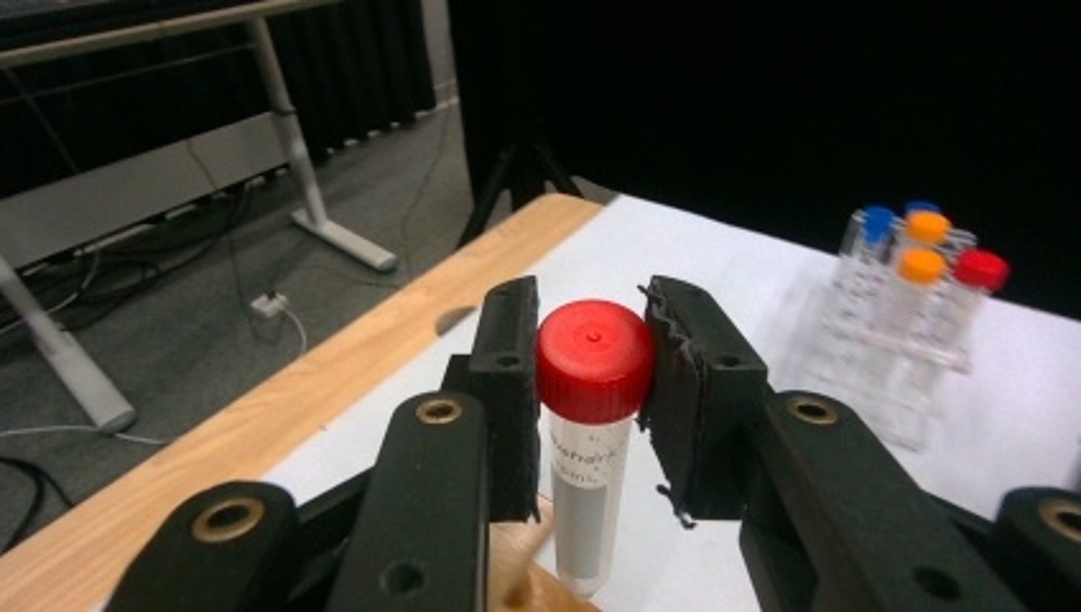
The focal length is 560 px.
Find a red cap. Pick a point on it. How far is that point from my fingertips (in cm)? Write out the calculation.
Where the fingertips would meet: at (587, 343), depth ≈ 11.4 cm
Red cap: at (595, 340), depth ≈ 9.3 cm
Ahead = object depth − fingertip depth = 9.3 − 11.4 = -2.1 cm
Right of the fingertips ≈ 0.0 cm
Down from the fingertips ≈ -0.2 cm
Straight-line distance = √(ahead² + right² + down²) = √((-2.1)² + 0.0² + (-0.2)²) = 2.1 cm
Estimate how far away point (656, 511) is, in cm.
31.7
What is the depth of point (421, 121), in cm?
254.4
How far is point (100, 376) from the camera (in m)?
1.266
